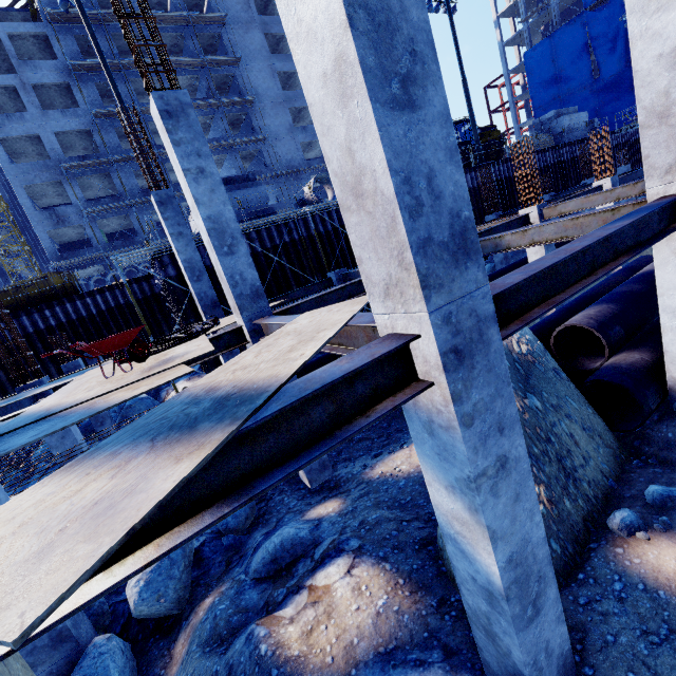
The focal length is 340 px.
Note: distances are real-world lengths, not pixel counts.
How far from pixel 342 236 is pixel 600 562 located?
16.8 metres

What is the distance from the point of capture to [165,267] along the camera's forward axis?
14.3 m

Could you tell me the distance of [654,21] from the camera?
13.6 feet

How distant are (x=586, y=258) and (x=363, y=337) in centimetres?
245

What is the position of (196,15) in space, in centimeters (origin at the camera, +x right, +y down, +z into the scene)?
(-1421, -3252, 3406)

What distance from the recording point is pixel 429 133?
80.8 inches

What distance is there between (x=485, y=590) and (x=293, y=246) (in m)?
16.0

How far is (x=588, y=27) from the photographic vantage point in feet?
139

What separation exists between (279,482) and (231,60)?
4761cm

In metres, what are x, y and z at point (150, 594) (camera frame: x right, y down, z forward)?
(-3.38, 4.61, 6.09)

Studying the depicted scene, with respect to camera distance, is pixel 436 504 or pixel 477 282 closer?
pixel 477 282

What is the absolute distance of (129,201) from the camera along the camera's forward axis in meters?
32.0

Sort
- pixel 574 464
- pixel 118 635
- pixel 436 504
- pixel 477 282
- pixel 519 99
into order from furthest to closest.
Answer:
1. pixel 519 99
2. pixel 118 635
3. pixel 574 464
4. pixel 436 504
5. pixel 477 282

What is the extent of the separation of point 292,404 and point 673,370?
21.6 ft

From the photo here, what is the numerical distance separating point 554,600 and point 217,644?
15.5 ft

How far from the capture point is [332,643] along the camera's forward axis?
4254mm

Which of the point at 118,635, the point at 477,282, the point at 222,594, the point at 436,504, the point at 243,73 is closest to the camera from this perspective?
the point at 477,282

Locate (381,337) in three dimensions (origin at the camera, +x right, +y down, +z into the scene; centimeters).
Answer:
(32, 0, 249)

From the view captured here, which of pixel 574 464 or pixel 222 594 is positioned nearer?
pixel 574 464

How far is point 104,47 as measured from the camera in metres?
31.9

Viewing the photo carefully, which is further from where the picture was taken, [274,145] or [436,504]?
[274,145]

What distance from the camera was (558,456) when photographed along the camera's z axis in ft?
15.4

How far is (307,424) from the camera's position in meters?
2.05
